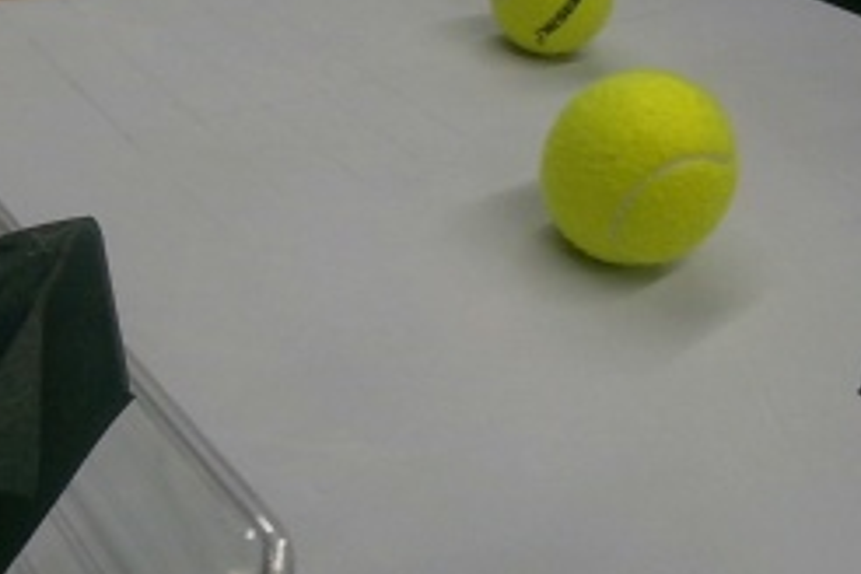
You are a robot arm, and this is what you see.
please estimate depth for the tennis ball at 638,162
approximately 9.3in
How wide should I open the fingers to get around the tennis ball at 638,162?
approximately 2.5in
